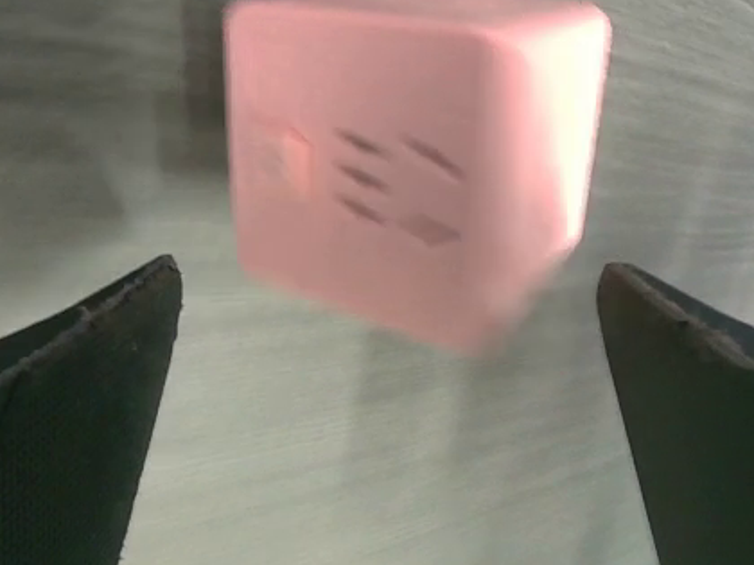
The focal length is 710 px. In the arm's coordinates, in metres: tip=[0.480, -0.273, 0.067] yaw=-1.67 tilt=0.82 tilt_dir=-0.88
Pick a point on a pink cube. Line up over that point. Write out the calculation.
Pink cube: at (412, 234)
Spot straight below the gripper: (395, 274)
Error right in the picture ≈ -0.009 m (measured in the arm's xy plane; from this camera angle, the point appears right of the landing spot)
Error up in the picture ≈ 0.017 m
Picture right, in the arm's axes = (cos(yaw), sin(yaw)) = (cos(-1.67), sin(-1.67)) = (-0.099, -0.995)
Picture up, in the arm's axes = (-sin(yaw), cos(yaw)) = (0.995, -0.099)
Move = error right * picture right + error up * picture up = -0.009 * (-0.099, -0.995) + 0.017 * (0.995, -0.099) = (0.018, 0.007) m
Goal = tip + move = (0.480, -0.273) + (0.018, 0.007) = (0.498, -0.266) m
Length of the move = sqrt(0.018^2 + 0.007^2) = 0.019 m
Lined up to begin with (within 0.02 m)? 0.019 < 0.02, so yes
